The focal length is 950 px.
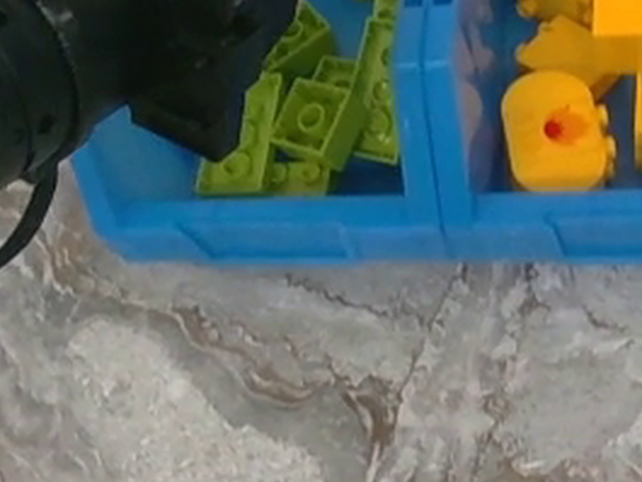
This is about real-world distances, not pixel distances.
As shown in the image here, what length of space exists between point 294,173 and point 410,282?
0.237ft

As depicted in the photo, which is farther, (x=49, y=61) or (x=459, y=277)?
(x=459, y=277)

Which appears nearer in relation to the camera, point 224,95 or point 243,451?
point 224,95

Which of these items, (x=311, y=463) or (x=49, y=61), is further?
(x=311, y=463)

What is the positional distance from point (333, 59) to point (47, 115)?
242 millimetres

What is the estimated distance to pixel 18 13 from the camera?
0.23 meters

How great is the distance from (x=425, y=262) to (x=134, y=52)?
197 mm

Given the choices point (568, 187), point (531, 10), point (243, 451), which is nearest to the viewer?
point (568, 187)

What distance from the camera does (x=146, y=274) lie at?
0.46 meters

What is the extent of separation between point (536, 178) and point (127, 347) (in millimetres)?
204

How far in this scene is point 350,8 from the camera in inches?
19.45

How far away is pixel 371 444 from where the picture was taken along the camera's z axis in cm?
39.0

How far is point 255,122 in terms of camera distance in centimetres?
44.1

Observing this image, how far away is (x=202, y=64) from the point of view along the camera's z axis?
273 mm

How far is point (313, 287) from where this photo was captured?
0.43m

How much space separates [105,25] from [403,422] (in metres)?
0.21

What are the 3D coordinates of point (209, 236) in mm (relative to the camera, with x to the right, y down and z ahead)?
(-47, -2, 403)

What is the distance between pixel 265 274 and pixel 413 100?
5.39 inches

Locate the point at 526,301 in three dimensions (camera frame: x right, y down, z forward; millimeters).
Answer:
(87, 26, 399)

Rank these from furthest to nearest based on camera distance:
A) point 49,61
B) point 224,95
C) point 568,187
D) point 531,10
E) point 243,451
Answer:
point 531,10 → point 243,451 → point 568,187 → point 224,95 → point 49,61

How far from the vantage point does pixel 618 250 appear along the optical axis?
0.36 m

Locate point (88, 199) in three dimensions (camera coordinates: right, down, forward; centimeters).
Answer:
(-9.7, -1.7, 40.0)

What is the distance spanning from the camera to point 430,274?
418 mm
